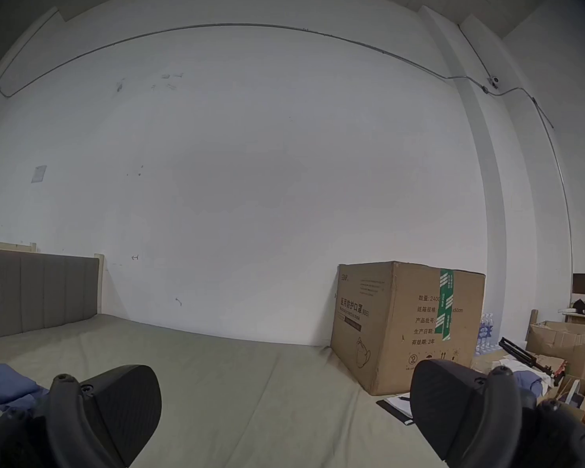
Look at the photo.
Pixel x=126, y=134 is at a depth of 1.27 metres.
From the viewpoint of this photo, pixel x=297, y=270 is 1.29 metres away.
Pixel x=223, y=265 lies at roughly 1.23 metres from the camera.
